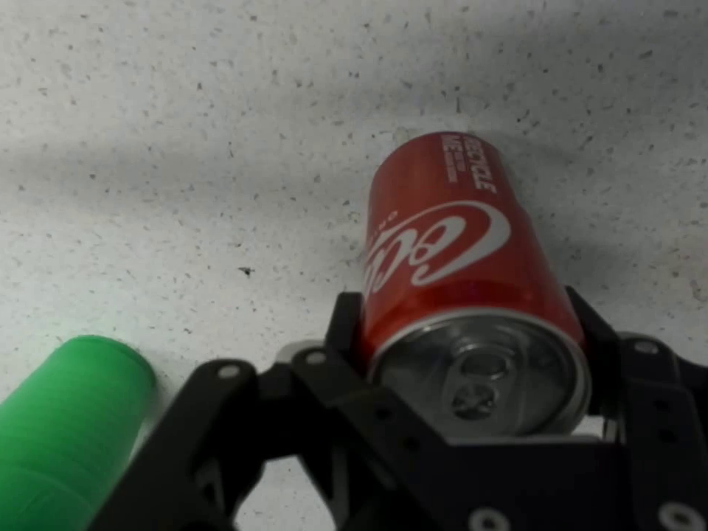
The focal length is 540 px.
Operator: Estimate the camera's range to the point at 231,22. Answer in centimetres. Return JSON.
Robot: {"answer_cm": 19.1}
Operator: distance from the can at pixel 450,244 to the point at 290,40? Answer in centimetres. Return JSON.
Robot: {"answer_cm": 10.6}
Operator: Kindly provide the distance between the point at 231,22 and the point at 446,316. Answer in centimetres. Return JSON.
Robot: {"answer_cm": 13.7}
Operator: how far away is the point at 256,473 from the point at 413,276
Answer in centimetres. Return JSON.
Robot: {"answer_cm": 5.7}
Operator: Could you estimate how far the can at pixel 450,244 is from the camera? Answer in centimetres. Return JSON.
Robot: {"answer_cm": 13.4}
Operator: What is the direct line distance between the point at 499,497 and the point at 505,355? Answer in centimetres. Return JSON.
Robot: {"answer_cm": 5.4}
